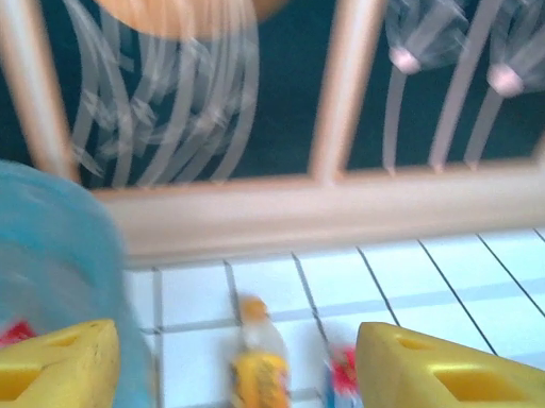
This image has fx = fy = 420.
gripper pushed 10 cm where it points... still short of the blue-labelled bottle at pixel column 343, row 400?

Yes

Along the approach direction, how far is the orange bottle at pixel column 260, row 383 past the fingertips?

8.4 in along the approach axis.

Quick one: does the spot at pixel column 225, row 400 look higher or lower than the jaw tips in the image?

In the image, the spot at pixel column 225, row 400 appears lower than the jaw tips.

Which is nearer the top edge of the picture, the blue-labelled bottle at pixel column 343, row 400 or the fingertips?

The fingertips are nearer the top of the picture than the blue-labelled bottle at pixel column 343, row 400.

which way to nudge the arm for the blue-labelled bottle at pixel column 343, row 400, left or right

Confirmed: right.

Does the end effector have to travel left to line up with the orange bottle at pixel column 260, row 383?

No

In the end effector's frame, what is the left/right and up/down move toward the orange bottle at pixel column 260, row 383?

You'd move 1.1 in right and 11.0 in down.

